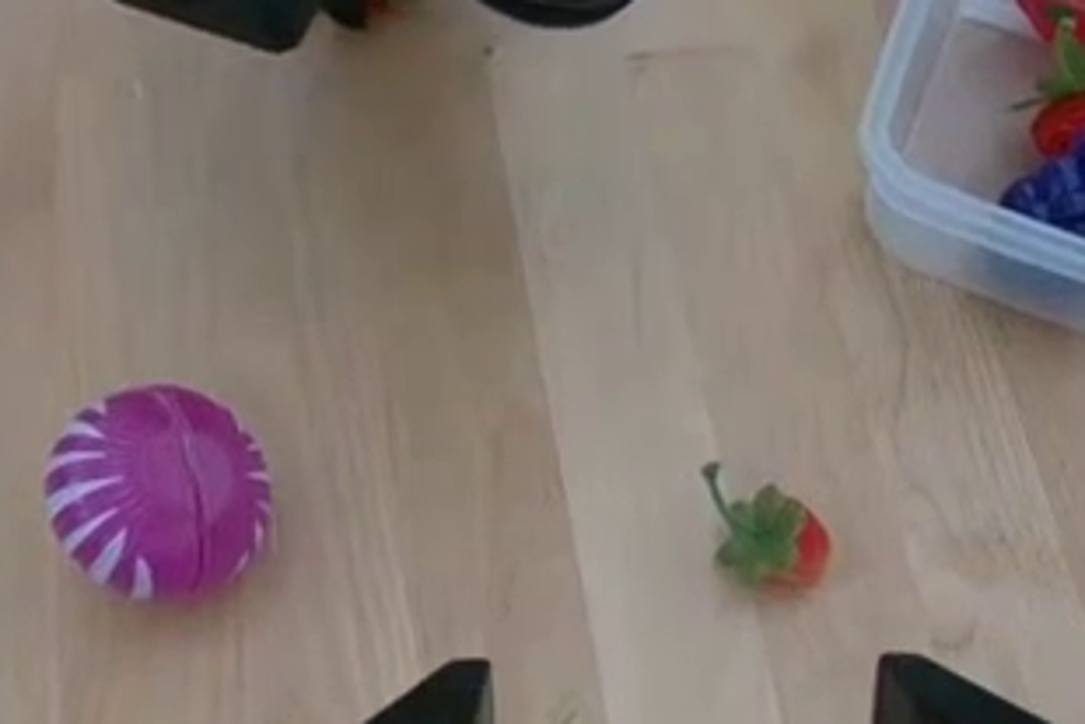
[INFO] true distance the magenta-striped ball located at x=159, y=473 to the small strawberry located at x=771, y=550: 0.16 metres
[INFO] the magenta-striped ball depth (from camera): 0.28 metres
[INFO] depth of the small strawberry located at x=771, y=550: 0.31 metres
[INFO] the magenta-striped ball width (real): 0.05 metres
